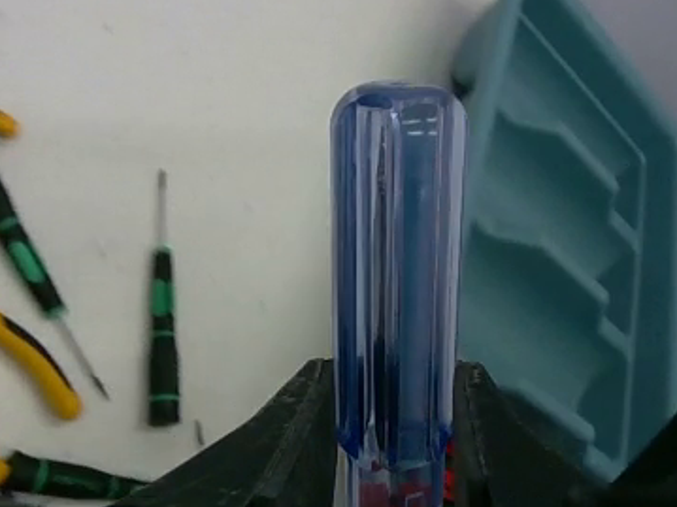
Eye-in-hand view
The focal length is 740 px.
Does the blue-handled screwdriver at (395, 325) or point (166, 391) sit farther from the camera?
point (166, 391)
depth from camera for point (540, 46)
26.4 inches
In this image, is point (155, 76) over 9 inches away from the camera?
yes
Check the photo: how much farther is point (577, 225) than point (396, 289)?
21.3 inches
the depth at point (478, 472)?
3.4 inches
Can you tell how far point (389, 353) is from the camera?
5.0 inches
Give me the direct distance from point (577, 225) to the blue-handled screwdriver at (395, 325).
22.8 inches
